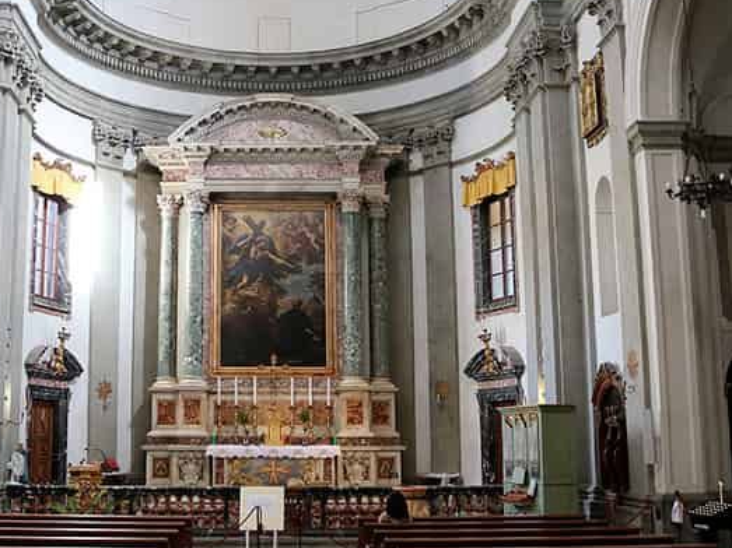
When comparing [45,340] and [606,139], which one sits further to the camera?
[45,340]

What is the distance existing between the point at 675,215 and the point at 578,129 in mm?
3802

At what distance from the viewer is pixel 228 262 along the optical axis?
22432 millimetres

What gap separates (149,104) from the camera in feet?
76.5

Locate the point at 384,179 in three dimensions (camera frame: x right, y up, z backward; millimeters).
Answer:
(401, 2155, -22938)

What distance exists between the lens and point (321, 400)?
21.9 meters

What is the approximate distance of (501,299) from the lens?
68.8 feet

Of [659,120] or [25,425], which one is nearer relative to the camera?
[659,120]

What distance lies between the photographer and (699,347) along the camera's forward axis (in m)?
13.9

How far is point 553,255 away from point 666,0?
5.03 m

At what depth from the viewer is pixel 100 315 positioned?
2170 centimetres

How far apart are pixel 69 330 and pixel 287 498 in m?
6.75

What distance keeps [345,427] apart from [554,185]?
7.29 metres

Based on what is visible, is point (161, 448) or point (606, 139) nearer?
point (606, 139)

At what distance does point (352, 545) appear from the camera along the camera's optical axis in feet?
52.1

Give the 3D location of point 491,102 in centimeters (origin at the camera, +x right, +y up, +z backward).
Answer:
(266, 365, -2165)

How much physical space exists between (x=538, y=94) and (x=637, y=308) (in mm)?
5387

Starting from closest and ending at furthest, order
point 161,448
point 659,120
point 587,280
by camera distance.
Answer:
1. point 659,120
2. point 587,280
3. point 161,448

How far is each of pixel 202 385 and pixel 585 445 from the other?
8.52 m

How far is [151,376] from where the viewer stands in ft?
73.2

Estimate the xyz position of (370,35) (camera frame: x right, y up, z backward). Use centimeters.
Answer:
(9, 595, -2503)

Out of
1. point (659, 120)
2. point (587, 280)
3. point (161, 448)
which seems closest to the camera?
point (659, 120)

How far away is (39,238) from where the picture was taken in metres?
20.2
